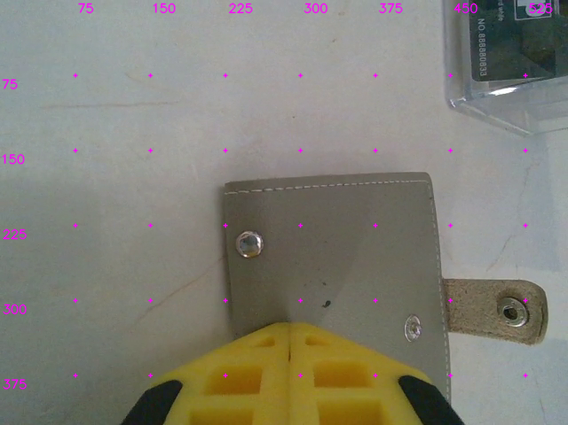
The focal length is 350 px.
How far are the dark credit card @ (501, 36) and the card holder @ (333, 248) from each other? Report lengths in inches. 5.5
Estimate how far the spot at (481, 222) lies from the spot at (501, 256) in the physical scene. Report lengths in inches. 1.1
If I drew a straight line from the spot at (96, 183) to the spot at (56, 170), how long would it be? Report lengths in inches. 0.3
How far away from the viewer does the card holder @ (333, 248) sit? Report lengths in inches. 3.9
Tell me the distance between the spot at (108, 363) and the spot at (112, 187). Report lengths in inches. 1.5
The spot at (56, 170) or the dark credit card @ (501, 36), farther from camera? dark credit card @ (501, 36)
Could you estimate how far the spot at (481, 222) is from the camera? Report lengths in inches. 7.0
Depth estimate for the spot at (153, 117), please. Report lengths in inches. 3.3
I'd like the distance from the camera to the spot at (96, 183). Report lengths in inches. 3.0
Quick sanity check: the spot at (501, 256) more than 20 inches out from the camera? Nope.
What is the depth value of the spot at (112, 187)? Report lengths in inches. 3.1
